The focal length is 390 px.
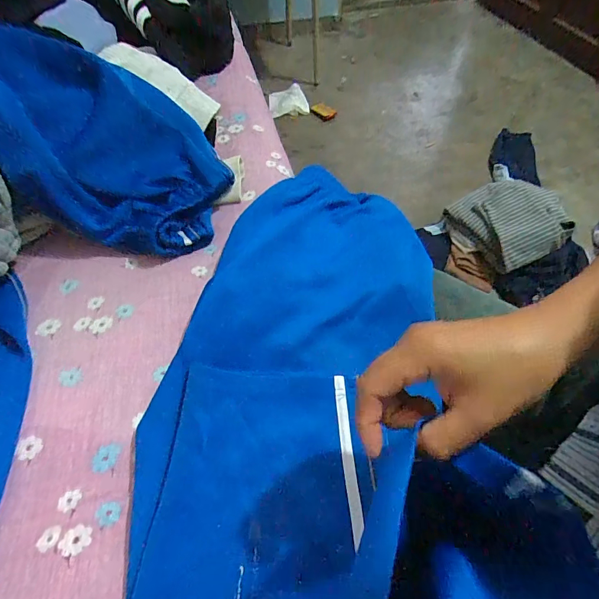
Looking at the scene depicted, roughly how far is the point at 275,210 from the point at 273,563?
0.40m

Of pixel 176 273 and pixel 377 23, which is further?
pixel 377 23

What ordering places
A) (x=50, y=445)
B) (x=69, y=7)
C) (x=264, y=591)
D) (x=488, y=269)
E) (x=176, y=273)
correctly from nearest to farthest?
(x=264, y=591) < (x=50, y=445) < (x=176, y=273) < (x=69, y=7) < (x=488, y=269)

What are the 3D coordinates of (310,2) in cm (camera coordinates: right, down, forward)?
(5.5, -135.9, 179.7)

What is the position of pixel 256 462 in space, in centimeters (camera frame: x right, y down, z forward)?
(-4.0, 15.2, 36.3)

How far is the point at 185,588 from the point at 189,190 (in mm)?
440

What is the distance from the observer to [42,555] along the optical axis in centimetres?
33.7

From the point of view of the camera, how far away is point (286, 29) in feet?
6.24

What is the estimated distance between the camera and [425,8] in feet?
6.80

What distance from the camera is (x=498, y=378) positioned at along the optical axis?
0.703ft

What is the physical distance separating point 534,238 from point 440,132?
0.74 metres

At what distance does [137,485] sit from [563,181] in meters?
1.65

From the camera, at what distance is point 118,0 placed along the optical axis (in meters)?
0.71

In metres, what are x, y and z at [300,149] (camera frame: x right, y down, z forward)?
(0.008, -0.600, 1.563)

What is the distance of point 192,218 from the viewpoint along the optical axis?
1.726ft

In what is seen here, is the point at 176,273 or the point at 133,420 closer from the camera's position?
the point at 133,420

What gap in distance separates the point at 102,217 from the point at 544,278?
3.498 feet

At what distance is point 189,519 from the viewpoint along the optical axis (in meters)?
0.34

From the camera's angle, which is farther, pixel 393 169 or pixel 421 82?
pixel 421 82

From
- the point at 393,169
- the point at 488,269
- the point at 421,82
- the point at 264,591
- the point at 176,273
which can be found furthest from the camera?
the point at 421,82

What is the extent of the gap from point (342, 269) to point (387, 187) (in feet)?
3.27

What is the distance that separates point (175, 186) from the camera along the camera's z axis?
1.732ft

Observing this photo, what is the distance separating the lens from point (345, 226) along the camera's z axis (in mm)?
551
